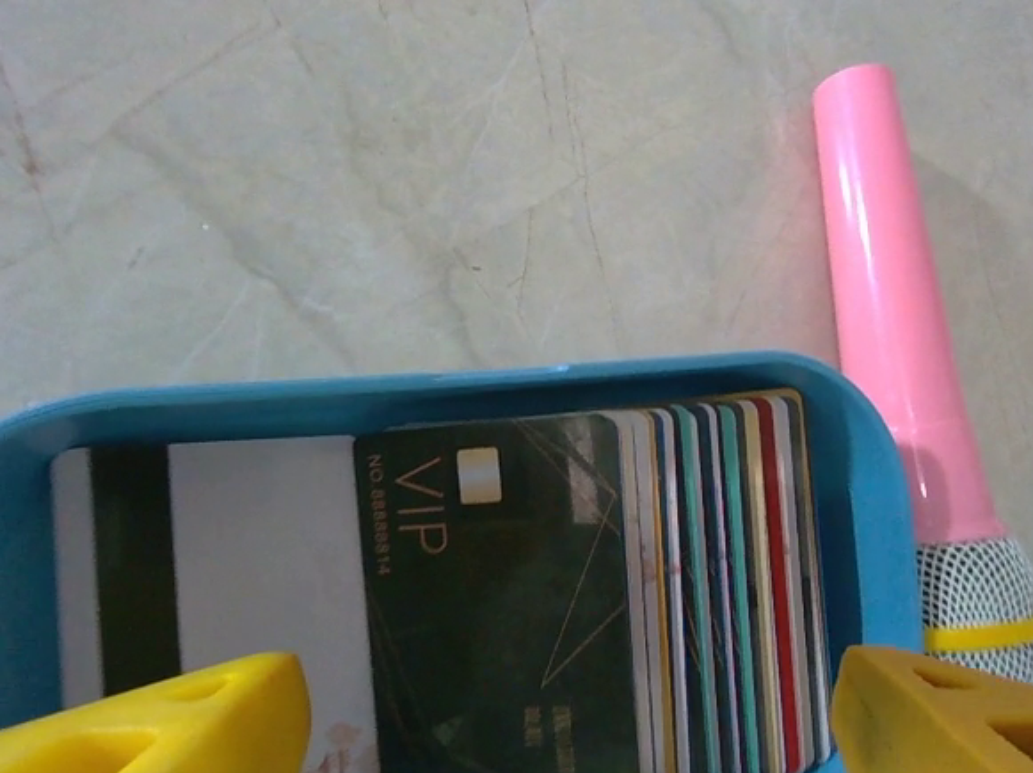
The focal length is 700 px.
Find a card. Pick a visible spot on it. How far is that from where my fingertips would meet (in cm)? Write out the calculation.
Where the fingertips would meet: pixel (571, 692), depth ≈ 9.3 cm
Card: pixel (504, 569), depth ≈ 13.9 cm
Ahead = object depth − fingertip depth = 13.9 − 9.3 = 4.6 cm
Right of the fingertips ≈ -1.3 cm
Down from the fingertips ≈ -0.7 cm
Total distance = √(ahead² + right² + down²) = √(4.6² + (-1.3)² + (-0.7)²) = 4.8 cm
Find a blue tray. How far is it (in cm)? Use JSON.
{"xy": [859, 478], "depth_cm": 16.3}
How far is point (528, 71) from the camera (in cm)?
17.3
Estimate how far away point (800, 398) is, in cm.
15.9
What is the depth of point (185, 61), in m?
0.14
